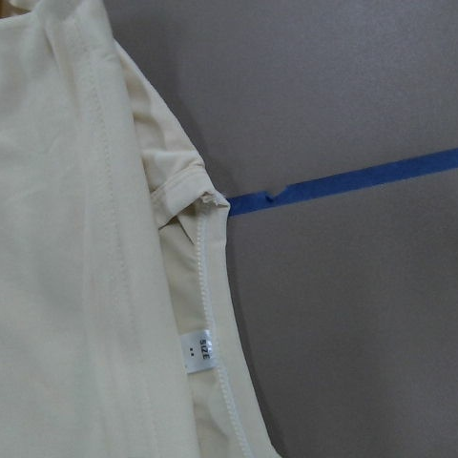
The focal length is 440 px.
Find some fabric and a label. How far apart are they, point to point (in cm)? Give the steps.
Fabric: pixel (82, 214), depth ≈ 24.5 cm
Label: pixel (197, 345), depth ≈ 23.0 cm
Gap in the image plane ≈ 9.5 cm
Depth gap = 24.5 - 23.0 = 1.5 cm
Straight-line distance = sqrt(gap in the image plane^2 + depth gap^2) = sqrt(9.5^2 + 1.5^2) = 9.6 cm
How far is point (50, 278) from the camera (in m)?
0.245
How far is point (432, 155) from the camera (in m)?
0.222
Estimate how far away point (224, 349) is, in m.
0.229
